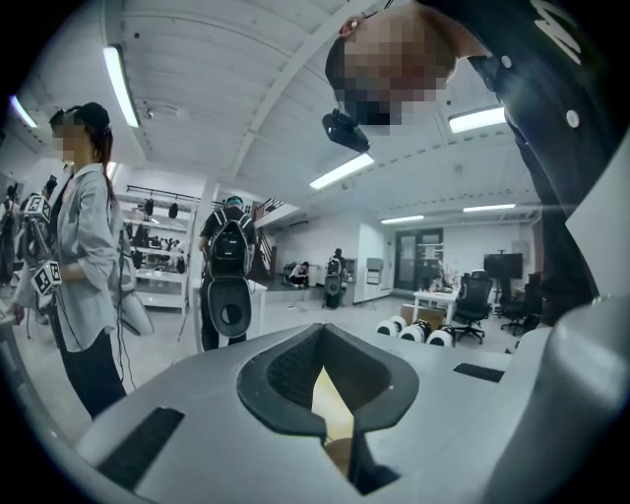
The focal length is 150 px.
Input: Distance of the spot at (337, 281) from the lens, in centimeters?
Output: 351.0
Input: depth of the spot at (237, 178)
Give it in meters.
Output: 2.853
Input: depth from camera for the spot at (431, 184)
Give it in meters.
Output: 2.498
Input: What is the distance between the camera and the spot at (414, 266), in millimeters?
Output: 4740
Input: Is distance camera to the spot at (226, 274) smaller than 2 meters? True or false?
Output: true
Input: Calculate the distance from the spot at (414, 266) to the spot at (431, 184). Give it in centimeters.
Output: 313.4
